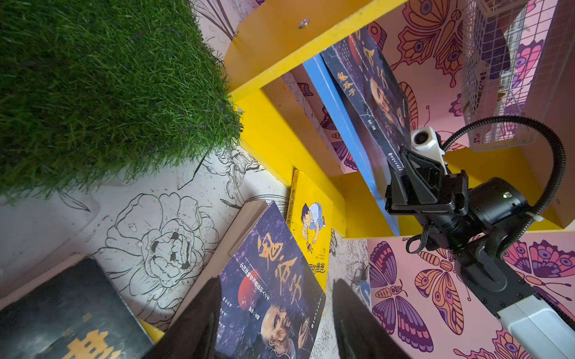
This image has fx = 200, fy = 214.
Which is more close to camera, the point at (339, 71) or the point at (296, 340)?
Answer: the point at (339, 71)
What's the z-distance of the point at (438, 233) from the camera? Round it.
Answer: about 31 cm
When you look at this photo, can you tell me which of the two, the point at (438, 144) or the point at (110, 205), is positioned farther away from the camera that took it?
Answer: the point at (438, 144)
